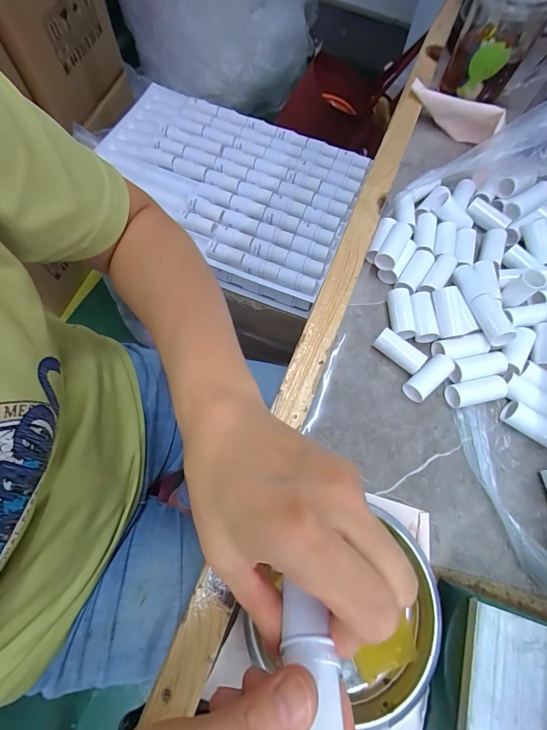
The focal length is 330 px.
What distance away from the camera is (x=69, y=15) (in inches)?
29.34

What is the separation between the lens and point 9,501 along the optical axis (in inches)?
7.98

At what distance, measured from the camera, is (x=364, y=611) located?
113 mm

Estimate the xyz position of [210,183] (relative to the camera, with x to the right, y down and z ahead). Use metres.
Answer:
(-0.101, -0.291, 0.529)

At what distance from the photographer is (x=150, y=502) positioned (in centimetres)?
40.1

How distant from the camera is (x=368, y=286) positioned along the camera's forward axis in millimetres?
339

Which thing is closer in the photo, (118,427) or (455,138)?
(118,427)

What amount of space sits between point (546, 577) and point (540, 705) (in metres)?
0.084

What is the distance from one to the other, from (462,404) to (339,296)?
142 mm

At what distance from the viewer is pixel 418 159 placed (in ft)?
1.338

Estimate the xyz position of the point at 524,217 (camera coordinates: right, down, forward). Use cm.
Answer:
(27.3, -16.1, 35.8)

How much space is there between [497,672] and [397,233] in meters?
0.335

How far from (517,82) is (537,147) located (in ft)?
0.663

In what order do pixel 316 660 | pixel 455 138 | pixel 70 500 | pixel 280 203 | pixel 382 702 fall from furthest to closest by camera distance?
pixel 280 203, pixel 455 138, pixel 70 500, pixel 382 702, pixel 316 660

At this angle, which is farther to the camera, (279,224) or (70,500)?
(279,224)

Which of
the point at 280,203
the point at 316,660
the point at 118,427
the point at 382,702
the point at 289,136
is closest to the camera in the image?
the point at 316,660

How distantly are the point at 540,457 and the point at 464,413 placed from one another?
0.070m

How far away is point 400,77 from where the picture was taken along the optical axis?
0.662 metres

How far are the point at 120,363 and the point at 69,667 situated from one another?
0.285 metres

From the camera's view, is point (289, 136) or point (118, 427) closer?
point (118, 427)

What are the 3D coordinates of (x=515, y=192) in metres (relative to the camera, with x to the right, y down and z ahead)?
(0.264, -0.188, 0.360)

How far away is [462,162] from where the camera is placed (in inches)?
13.01

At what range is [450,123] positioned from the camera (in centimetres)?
40.4
